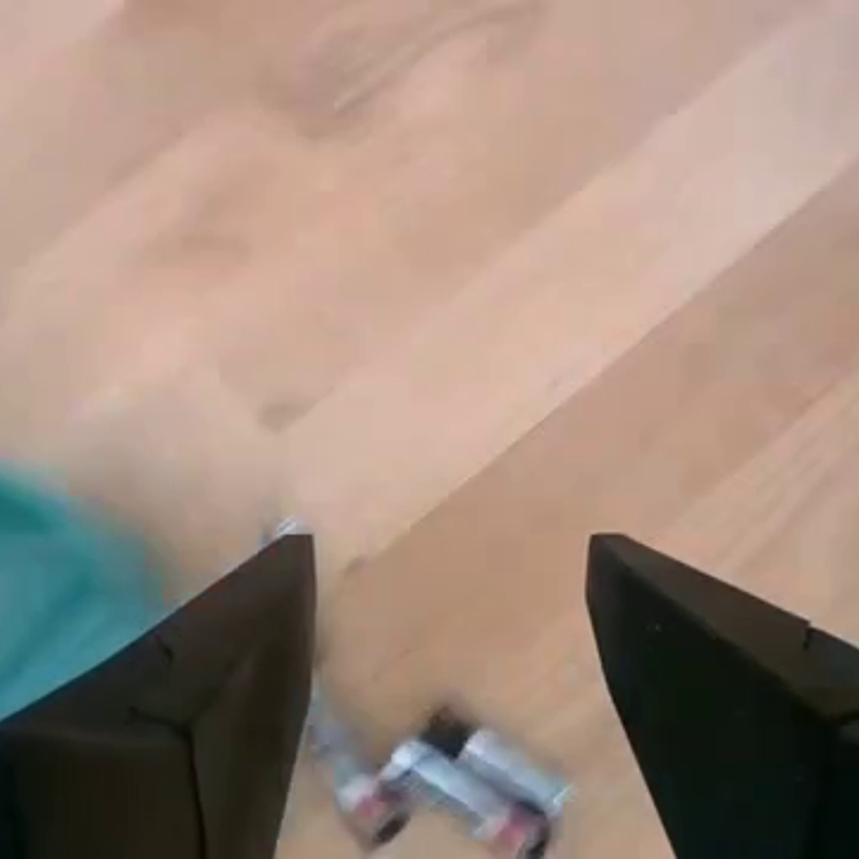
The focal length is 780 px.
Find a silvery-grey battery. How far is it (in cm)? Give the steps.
Position in the image: (464, 740)
Edge pixels: (430, 718), (563, 802)
Apparent span = √((563 − 430)² + (802 − 718)²) = 157 px
Real span ≈ 4.3 cm
Distance from the camera = focal length × real span ÷ apparent span = 780 × 4.3 ÷ 157 = 21.4 cm
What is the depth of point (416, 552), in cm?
22.2
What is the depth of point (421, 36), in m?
0.232
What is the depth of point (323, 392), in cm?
22.6
